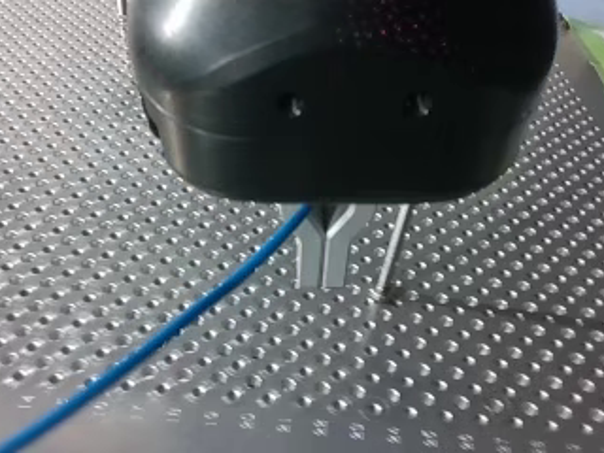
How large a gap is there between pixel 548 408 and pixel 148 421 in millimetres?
227

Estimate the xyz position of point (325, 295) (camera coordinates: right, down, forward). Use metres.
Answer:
(0.016, 0.046, 0.383)

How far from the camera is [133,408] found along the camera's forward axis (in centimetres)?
30.6

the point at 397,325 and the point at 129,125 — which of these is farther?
the point at 129,125

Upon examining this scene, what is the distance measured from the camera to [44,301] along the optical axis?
35.5cm

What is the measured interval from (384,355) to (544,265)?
158mm

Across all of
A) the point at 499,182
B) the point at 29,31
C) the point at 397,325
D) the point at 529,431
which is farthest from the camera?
the point at 29,31

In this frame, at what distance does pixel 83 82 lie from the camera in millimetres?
561

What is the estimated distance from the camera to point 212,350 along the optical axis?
1.116 ft

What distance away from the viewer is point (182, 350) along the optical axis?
1.108 ft

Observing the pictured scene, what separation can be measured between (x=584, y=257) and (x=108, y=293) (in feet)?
1.132

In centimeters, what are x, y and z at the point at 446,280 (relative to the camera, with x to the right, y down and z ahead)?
(10.1, 3.8, 40.6)

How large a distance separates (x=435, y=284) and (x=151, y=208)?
21.5 centimetres

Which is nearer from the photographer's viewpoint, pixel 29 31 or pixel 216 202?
pixel 216 202

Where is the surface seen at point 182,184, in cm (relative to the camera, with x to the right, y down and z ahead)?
(-9.6, -3.4, 45.6)

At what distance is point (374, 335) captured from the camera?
0.363 m

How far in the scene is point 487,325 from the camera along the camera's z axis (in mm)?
378

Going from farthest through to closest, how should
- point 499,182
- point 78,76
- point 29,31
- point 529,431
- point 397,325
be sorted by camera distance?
point 29,31 > point 78,76 > point 499,182 > point 397,325 > point 529,431

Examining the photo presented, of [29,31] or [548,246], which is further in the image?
[29,31]

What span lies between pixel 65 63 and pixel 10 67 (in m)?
0.052

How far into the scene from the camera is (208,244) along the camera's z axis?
40.8 centimetres

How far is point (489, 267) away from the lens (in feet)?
1.401

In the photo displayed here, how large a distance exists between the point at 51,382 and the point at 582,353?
0.322 metres
